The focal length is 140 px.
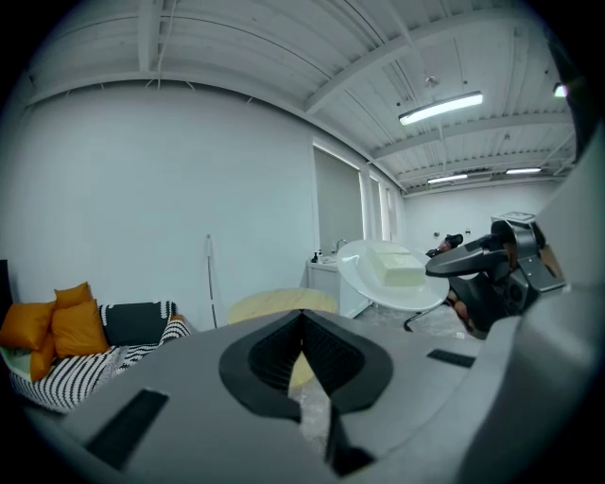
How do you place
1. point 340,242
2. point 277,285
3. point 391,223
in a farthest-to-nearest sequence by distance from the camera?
point 391,223, point 340,242, point 277,285

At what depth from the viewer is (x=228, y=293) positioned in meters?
1.108

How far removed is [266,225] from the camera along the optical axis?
1.356 m

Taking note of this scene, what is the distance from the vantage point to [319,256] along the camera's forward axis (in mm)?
1595

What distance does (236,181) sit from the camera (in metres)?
1.179

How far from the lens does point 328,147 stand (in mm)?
2117

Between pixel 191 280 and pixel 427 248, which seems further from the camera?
pixel 427 248

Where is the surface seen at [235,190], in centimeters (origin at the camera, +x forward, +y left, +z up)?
(117.7, 60.1, 46.9)

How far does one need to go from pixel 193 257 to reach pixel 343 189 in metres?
2.422

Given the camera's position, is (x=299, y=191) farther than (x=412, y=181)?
No

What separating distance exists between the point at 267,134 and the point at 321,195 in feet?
3.569

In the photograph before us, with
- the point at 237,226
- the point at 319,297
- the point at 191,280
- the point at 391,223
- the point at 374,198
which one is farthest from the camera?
the point at 391,223

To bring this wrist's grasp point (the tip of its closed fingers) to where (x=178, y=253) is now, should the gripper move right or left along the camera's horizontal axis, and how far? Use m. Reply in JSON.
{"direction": "left", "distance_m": 0.956}

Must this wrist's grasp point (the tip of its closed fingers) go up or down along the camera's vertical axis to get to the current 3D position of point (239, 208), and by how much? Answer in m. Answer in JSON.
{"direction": "up", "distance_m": 0.357}

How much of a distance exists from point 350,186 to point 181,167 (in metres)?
2.620

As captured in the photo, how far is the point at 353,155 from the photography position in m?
2.523

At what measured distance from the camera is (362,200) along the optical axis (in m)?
2.906

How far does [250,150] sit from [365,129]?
214.8 centimetres

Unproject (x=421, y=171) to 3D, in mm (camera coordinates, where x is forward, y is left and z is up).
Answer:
(3270, -3539, 2117)

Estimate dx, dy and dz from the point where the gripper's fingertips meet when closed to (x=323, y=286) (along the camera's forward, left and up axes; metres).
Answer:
(1.360, -0.218, -0.423)

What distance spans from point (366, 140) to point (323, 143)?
44.24 inches

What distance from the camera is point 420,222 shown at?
14.052 ft

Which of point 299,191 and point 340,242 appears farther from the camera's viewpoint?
point 340,242

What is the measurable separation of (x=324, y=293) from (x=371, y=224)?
2.497 m

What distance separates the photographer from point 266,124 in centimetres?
135.1

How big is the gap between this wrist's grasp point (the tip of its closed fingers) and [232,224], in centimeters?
123.4

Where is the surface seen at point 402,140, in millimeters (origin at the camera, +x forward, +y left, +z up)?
(2204, -2050, 2102)
